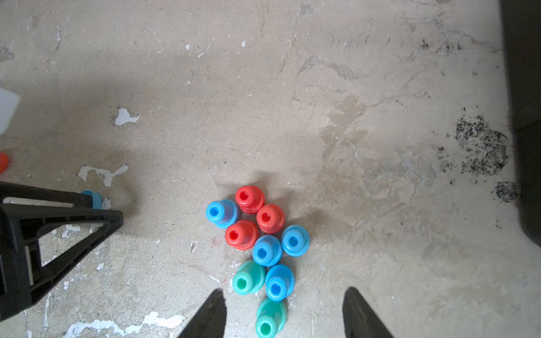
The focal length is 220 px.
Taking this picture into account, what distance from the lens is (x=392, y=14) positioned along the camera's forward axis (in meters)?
0.254

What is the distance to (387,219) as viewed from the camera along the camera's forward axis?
0.203 meters

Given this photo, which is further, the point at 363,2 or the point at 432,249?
the point at 363,2

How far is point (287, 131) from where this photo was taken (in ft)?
0.786

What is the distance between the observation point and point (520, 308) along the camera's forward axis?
0.170 meters

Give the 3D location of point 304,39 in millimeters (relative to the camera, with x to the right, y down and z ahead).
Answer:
(41, -143, 264)

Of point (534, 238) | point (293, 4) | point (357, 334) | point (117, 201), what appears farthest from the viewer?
point (293, 4)

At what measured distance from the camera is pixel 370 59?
0.245 metres

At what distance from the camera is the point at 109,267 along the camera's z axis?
23.6 centimetres

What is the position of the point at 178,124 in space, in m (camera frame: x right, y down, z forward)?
(-0.105, -0.048, 0.263)

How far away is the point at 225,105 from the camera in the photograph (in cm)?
25.9

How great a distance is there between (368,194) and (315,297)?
0.335ft

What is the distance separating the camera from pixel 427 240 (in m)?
0.193

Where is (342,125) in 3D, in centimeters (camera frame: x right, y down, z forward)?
(7.6, -4.3, 23.2)

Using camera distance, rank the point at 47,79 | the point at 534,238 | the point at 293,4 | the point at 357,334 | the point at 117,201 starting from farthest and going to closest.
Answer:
the point at 47,79, the point at 293,4, the point at 117,201, the point at 534,238, the point at 357,334

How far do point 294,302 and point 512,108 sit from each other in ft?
0.902

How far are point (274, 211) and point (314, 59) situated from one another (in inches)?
6.74

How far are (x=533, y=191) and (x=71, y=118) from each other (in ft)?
1.591

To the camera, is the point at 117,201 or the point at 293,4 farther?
the point at 293,4

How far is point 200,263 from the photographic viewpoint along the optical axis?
0.222m

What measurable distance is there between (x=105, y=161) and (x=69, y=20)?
0.215 meters

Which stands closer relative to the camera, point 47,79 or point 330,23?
point 330,23

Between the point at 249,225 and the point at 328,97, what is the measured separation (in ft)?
0.496
